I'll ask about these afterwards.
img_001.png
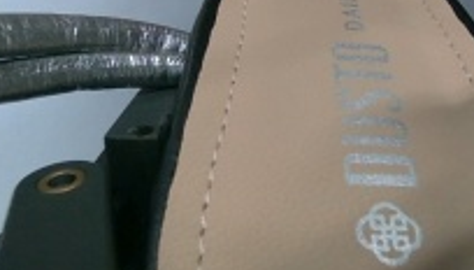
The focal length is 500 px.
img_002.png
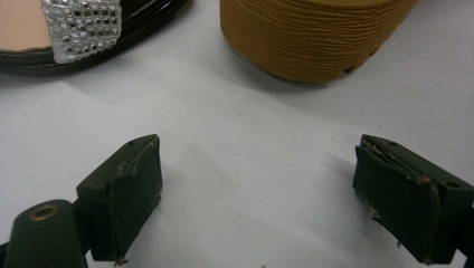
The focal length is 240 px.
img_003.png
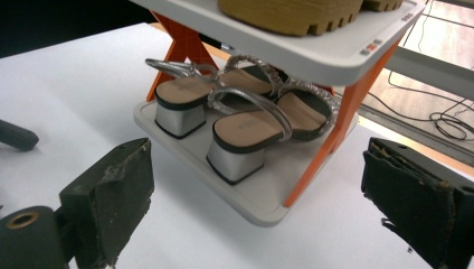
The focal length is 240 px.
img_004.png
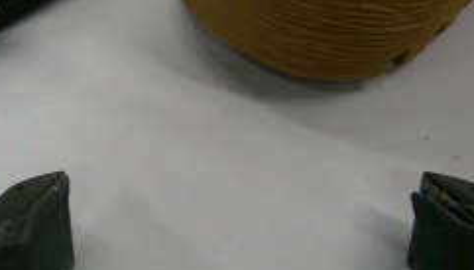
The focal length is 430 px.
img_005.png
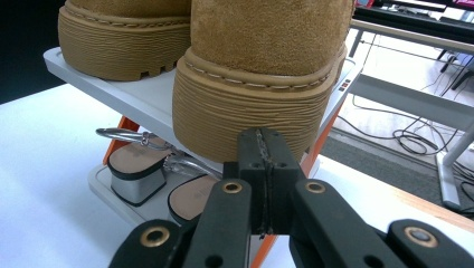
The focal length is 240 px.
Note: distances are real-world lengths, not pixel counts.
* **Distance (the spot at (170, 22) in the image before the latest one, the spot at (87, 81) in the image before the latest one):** 3 centimetres
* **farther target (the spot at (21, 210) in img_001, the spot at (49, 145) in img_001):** the spot at (49, 145) in img_001
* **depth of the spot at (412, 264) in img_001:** 6 centimetres
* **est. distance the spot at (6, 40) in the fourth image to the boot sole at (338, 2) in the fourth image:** 10 centimetres
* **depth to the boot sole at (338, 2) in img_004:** 11 centimetres
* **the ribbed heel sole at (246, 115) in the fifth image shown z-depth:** 11 centimetres
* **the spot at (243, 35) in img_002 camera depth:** 12 centimetres
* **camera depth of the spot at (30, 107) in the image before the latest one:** 12 centimetres
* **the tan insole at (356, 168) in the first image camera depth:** 7 centimetres
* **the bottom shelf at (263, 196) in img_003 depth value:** 25 centimetres
